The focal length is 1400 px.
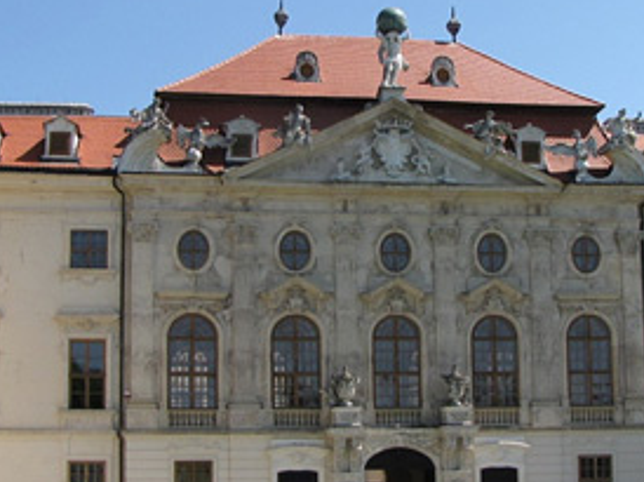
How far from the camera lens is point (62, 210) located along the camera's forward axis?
42925 millimetres

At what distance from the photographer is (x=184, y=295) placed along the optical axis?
42501 millimetres

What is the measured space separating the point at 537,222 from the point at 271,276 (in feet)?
28.4

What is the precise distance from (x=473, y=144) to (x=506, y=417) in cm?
855

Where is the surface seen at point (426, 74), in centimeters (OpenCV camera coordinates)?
(352, -562, 4678)

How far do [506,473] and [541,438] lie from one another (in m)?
1.57

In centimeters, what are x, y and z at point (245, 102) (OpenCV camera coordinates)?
(-244, -444, 4465)

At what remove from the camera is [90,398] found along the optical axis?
139 feet

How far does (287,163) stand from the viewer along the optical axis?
4310 cm

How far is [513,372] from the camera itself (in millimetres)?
43786

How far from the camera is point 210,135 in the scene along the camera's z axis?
43941mm

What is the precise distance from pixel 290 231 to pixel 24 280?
26.8 feet

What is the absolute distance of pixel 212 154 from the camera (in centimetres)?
4386

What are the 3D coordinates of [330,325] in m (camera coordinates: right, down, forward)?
(0.26, 2.59, 42.91)

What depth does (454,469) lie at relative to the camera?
138 feet

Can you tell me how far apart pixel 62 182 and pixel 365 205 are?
366 inches

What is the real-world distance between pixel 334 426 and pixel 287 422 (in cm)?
161

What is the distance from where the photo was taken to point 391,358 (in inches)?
1698
